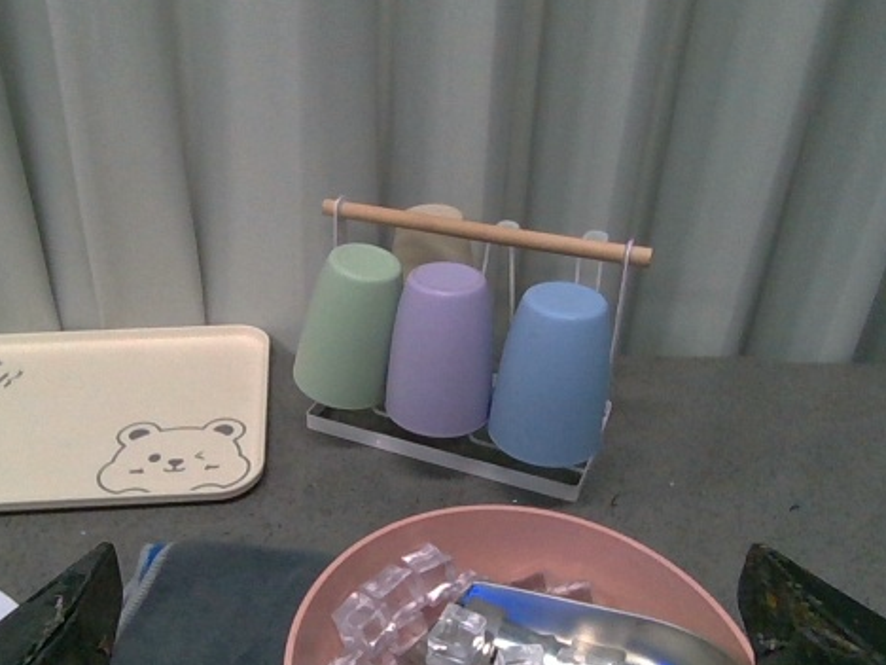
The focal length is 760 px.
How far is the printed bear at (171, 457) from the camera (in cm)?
60.3
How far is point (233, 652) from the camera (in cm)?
42.0
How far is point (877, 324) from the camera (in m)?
0.745
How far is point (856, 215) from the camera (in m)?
0.680
